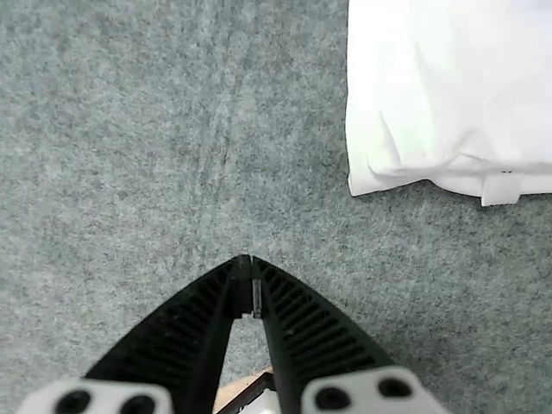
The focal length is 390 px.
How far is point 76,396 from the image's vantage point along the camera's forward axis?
0.071m

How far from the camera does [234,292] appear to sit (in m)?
0.118

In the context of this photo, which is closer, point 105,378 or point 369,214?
point 105,378

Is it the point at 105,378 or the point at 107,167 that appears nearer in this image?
the point at 105,378

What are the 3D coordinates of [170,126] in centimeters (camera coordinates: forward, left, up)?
(17.2, 4.2, 3.3)

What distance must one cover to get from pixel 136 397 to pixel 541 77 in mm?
185

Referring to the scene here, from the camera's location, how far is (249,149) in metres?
0.174

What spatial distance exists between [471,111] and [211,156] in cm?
11.2

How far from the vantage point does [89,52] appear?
16.3 centimetres

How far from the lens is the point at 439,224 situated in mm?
182

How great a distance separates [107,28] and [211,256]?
0.108 m

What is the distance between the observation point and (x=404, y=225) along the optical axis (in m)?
0.182

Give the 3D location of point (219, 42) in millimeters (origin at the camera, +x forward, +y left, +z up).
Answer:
(161, 19, 65)

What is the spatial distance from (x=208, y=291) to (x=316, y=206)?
0.271ft

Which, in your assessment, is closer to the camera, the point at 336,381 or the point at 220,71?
the point at 336,381

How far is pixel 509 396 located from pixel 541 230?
0.313ft

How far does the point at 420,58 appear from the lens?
160 mm

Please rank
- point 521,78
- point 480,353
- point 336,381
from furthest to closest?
1. point 480,353
2. point 521,78
3. point 336,381

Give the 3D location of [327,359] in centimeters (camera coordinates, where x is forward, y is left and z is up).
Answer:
(8.4, -1.3, -3.4)

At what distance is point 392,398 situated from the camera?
73 mm

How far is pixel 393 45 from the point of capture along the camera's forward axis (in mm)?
159

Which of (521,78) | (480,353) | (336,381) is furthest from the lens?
(480,353)

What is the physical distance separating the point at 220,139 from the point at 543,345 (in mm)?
193
